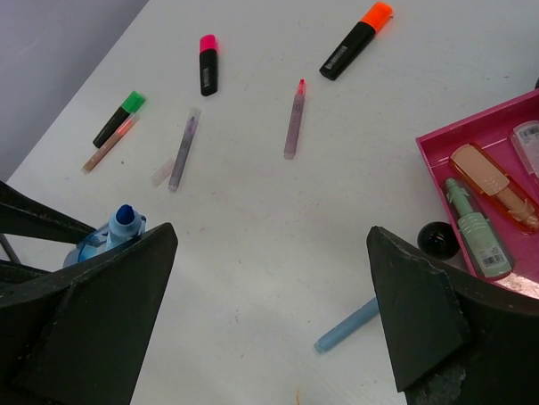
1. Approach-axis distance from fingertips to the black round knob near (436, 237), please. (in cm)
6.0
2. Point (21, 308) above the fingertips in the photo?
no
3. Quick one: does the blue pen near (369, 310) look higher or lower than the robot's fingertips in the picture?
lower
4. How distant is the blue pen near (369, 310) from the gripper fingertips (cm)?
17.6
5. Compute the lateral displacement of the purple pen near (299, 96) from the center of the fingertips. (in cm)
right by 2.1
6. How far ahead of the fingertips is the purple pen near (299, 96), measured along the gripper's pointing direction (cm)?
26.8
